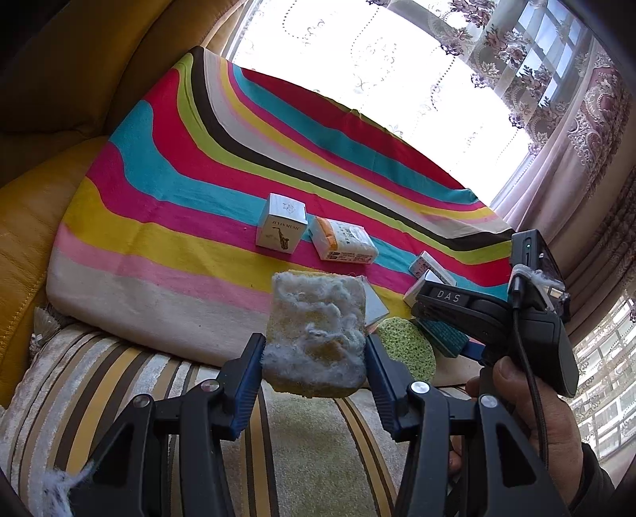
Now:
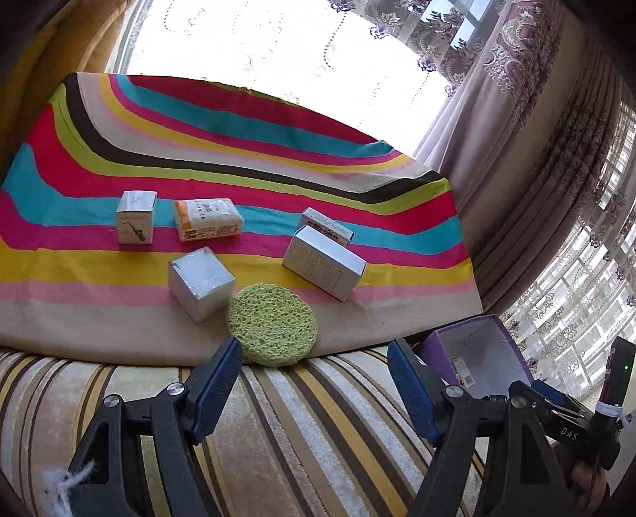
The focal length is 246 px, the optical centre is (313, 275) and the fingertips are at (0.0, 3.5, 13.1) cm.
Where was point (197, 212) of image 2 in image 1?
[342, 235]
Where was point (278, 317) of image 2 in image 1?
[411, 351]
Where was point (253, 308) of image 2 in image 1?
[394, 340]
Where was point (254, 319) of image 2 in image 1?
[396, 349]
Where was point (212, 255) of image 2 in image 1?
[368, 285]
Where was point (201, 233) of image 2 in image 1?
[342, 256]
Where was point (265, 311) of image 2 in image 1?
[402, 344]
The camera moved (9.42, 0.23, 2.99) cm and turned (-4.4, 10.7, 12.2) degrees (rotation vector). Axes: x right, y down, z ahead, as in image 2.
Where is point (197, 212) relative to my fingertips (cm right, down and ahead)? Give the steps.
Match in image 1: (342, 235)
Lens distortion: too large to triangulate
Estimated depth: about 23.6 cm
Right of the camera: about -12.4 cm
Down from the camera: about -6.7 cm
Offset = (right, down, depth) - fingertips = (-12.4, -6.7, 23.6) - (0.0, 3.5, 13.1) = (-12.4, -10.2, 10.5) cm
Would the fingertips close on that exact spot? no
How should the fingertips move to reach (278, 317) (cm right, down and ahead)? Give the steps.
Match in image 1: (411, 351)
Lens distortion: too large to triangulate
Estimated depth: about 20.5 cm
Right of the camera = (x - centre x) * depth / focal length = (278 - 313) * 20.5 / 246 = -2.9 cm
Down from the camera = (y - centre y) * depth / focal length = (317 - 275) * 20.5 / 246 = 3.5 cm
Offset = (right, down, depth) - fingertips = (-2.9, 3.5, 20.5) - (0.0, 3.5, 13.1) = (-2.9, 0.0, 7.4) cm
Would the fingertips close on that exact spot? no
